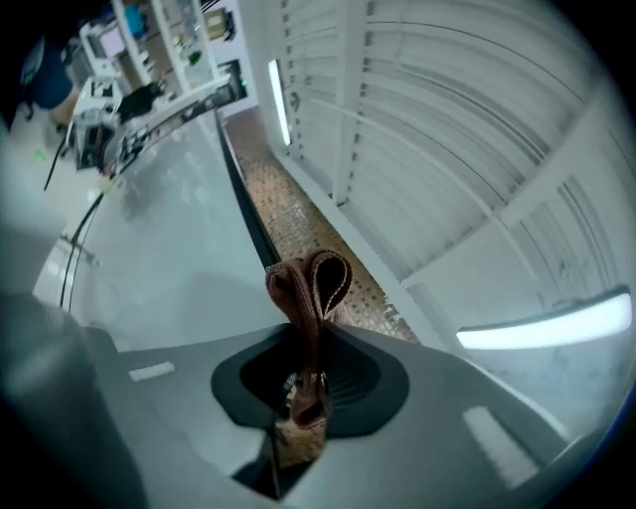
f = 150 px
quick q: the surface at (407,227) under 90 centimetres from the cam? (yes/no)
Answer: No
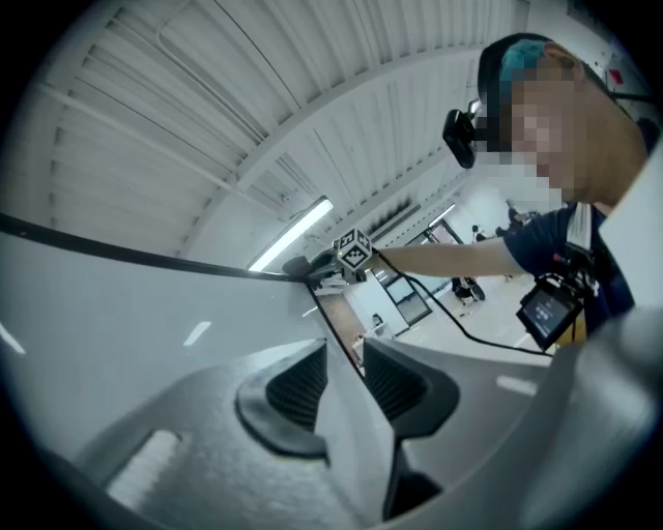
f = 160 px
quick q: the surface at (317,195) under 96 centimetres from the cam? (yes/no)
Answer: No
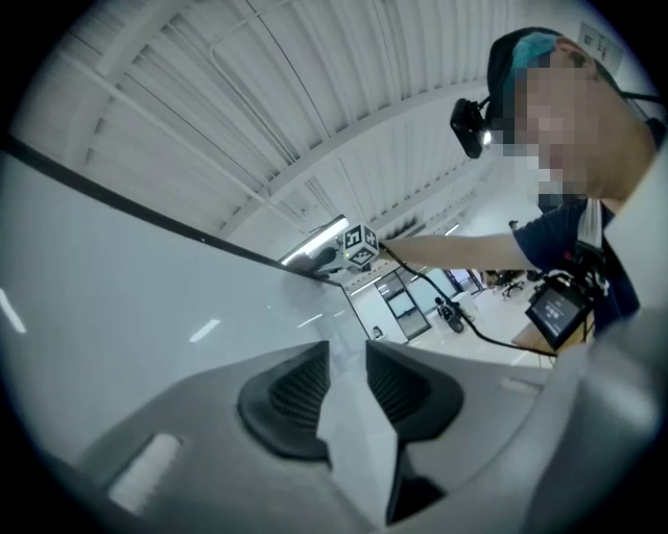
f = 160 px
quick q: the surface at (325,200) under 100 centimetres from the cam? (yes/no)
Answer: No
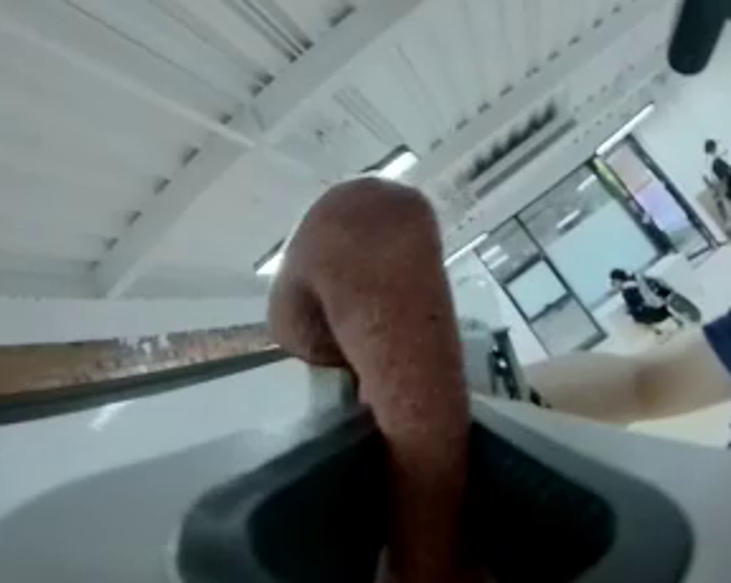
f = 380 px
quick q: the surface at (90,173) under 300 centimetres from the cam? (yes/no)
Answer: Yes
